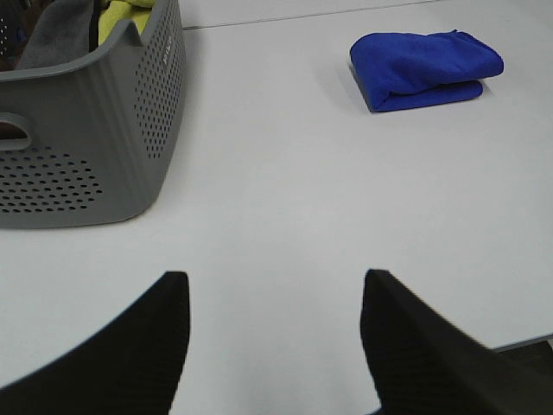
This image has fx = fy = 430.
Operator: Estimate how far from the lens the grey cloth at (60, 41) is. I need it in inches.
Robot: 17.9in
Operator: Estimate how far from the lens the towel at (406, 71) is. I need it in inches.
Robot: 21.2in
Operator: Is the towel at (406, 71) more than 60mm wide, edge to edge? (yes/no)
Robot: yes
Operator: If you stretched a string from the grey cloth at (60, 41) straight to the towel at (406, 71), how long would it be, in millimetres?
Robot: 400mm
